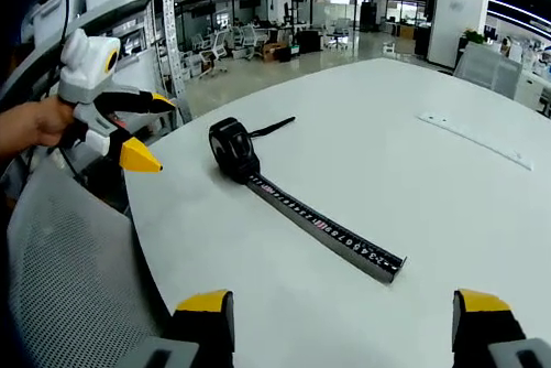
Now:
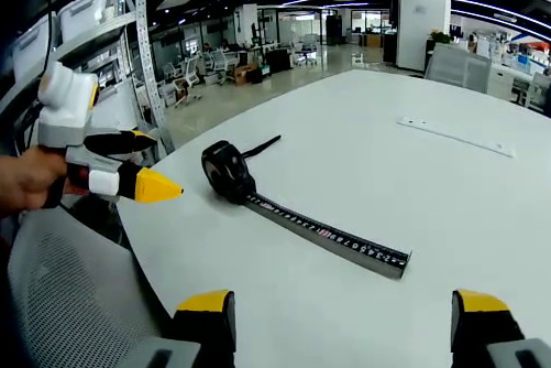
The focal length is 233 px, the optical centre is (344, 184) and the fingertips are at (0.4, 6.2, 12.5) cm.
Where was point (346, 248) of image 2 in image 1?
[340, 244]
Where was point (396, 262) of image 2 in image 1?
[388, 266]
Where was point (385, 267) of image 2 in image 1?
[377, 269]
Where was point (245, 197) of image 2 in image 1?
[248, 177]
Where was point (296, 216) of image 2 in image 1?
[295, 203]
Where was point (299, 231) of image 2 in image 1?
[296, 220]
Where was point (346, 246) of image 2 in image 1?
[340, 241]
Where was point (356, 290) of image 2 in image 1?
[351, 291]
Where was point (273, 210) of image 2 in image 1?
[273, 194]
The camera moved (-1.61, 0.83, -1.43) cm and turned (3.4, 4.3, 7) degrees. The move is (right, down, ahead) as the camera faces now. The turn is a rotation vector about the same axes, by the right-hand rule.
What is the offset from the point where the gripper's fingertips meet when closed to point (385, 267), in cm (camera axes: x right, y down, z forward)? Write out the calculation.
Same point in image 1: (377, 269)
Lens distortion: small
With the camera's turn undone = (377, 269) rotated by (-3.4, -4.3, -7) degrees = (371, 280)
Disparity in x = 371 − 385 = -14 px
Pixels from centre = 371 − 344 = 27 px
Depth = (focal length × move right − pixels from centre × move ahead) ÷ disparity = (233 × (-1.61) − 27 × (-1.43)) ÷ (-14) = (-375.13 − (-38.61)) ÷ (-14) = -336.52 ÷ (-14) = 24.0 cm
Right of the camera ≈ 4.4 cm
Down from the camera ≈ 9.0 cm
Offset = (right, down, depth) − fingertips = (4.4, 9.0, 24.0) − (0.4, 6.2, 12.5) = (4.0, 2.8, 11.5) cm
Would closing now pinch that exact spot? no
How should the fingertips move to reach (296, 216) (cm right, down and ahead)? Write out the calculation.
Same point in image 1: (295, 203)
Lens distortion: small
With the camera's turn undone = (295, 203) rotated by (-3.4, -4.3, -7) degrees = (280, 225)
Disparity in x = 280 − 296 = -16 px
Pixels from centre = 280 − 344 = -64 px
Depth = (focal length × move right − pixels from centre × move ahead) ÷ disparity = (233 × (-1.61) − (-64) × (-1.43)) ÷ (-16) = (-375.13 − 91.52) ÷ (-16) = -466.65 ÷ (-16) = 29.2 cm
Right of the camera ≈ -6.2 cm
Down from the camera ≈ 4.0 cm
Offset = (right, down, depth) − fingertips = (-6.2, 4.0, 29.2) − (0.4, 6.2, 12.5) = (-6.6, -2.2, 16.7) cm
Would closing now pinch that exact spot? no
